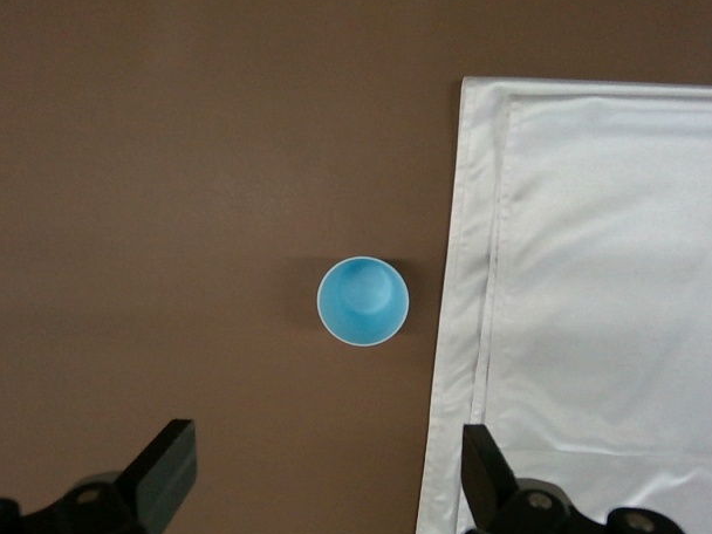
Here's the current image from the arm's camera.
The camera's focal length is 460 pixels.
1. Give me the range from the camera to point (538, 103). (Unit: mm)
433mm.
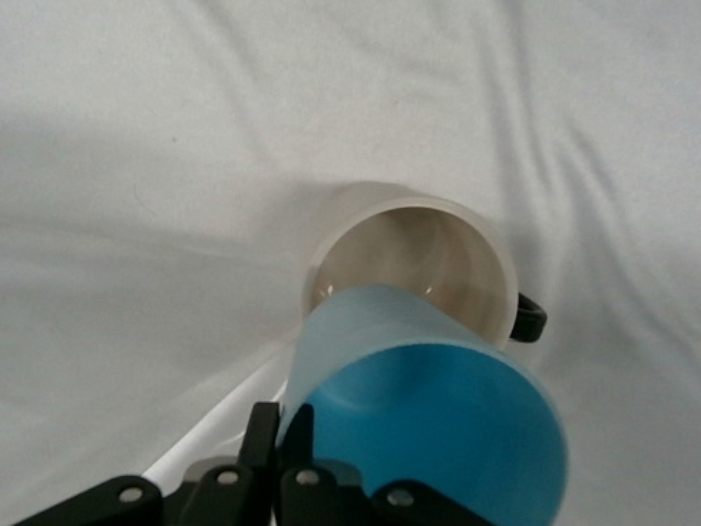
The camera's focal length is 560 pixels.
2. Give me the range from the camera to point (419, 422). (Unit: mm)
214mm.
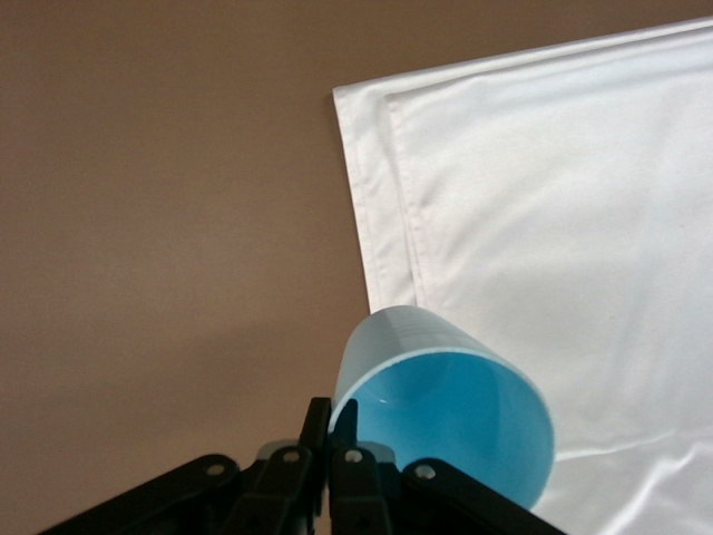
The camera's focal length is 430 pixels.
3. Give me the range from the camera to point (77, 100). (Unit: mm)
382mm.
